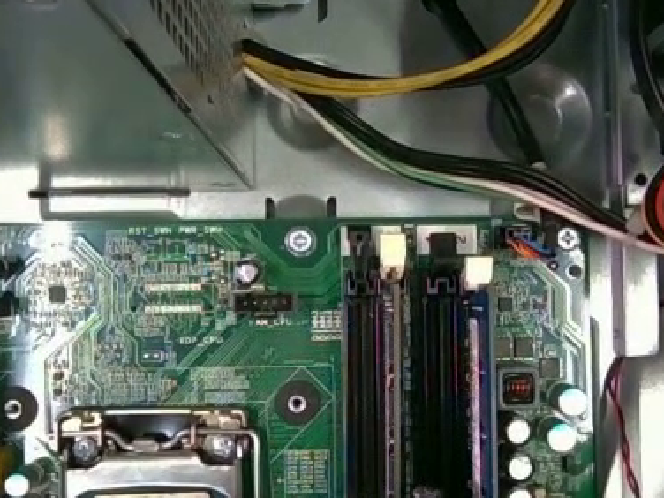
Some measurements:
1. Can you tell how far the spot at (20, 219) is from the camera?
19.4 centimeters
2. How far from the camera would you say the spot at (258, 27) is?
20.6 centimeters
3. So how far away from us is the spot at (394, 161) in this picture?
18.6 centimeters
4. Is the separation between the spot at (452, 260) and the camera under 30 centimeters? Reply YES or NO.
YES
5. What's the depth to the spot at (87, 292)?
19.1 centimeters
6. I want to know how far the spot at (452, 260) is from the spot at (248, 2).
8.9 centimeters
